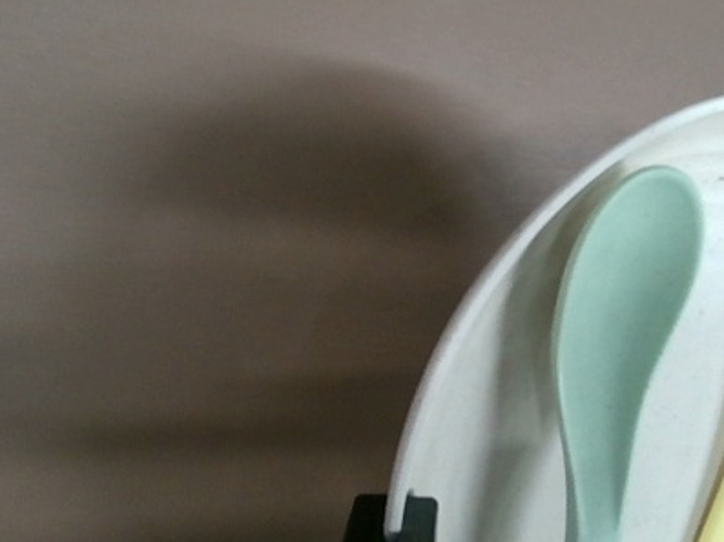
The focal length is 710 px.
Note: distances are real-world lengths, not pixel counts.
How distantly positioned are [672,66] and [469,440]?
207 millimetres

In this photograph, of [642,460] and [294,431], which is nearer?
[642,460]

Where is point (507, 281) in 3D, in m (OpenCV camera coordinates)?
(0.034, 0.003, 0.164)

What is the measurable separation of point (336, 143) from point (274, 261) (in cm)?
4.6

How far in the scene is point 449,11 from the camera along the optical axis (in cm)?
25.2

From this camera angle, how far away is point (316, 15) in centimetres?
23.6

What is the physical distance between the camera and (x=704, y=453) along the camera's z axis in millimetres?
202

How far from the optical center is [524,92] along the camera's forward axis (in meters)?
0.268

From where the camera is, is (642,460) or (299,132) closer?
(642,460)

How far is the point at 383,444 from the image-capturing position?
27.6 cm

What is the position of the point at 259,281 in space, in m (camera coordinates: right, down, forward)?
(-0.034, 0.004, 0.247)

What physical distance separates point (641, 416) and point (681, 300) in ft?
0.133

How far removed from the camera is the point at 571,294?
0.165 metres

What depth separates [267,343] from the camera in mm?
251

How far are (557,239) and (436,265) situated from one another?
10.2 centimetres

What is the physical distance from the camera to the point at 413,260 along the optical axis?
0.870 feet

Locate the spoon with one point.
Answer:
(624,347)

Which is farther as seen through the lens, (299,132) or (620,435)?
(299,132)
